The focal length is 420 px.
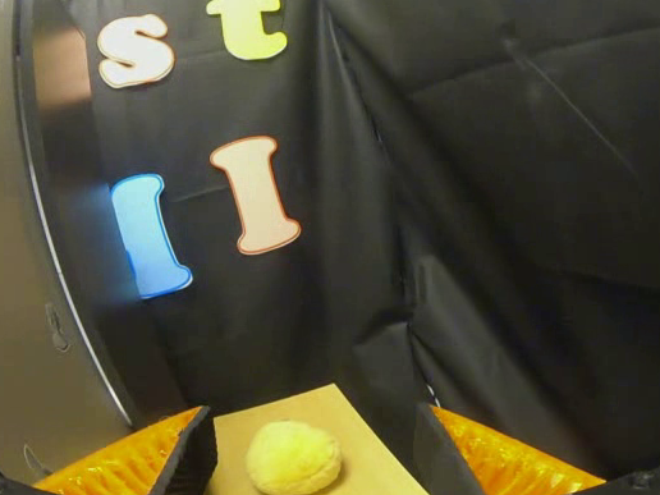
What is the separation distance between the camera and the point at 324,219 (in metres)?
1.097

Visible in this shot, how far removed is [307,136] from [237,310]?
1.800ft

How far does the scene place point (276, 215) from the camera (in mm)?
1032

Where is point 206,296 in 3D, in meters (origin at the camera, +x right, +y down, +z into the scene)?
(-0.300, 0.136, 0.958)

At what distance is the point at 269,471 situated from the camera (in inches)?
23.93

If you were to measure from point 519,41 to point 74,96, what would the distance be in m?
0.654

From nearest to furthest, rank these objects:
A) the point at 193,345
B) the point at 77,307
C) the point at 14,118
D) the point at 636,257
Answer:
the point at 14,118 < the point at 77,307 < the point at 636,257 < the point at 193,345

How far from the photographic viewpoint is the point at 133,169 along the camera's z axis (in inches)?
33.31

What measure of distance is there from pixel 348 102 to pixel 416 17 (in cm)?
38.5

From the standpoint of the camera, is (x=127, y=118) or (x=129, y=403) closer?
(x=129, y=403)

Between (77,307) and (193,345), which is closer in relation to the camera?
(77,307)

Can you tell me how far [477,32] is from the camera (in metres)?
0.558

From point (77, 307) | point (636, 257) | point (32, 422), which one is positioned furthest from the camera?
point (636, 257)

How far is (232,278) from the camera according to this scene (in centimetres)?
98.9

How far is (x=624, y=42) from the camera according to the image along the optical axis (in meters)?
0.341

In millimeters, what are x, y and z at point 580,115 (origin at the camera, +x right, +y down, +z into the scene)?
(344, -202, 457)

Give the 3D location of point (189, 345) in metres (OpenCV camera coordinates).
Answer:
(-0.345, 0.278, 0.943)

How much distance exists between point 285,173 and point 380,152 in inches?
10.19

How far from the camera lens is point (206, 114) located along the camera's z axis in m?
0.922

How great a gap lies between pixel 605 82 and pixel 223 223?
2.812 feet

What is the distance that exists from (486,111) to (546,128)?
5.25 inches

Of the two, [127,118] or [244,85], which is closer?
[127,118]

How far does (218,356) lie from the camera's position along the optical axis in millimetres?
981
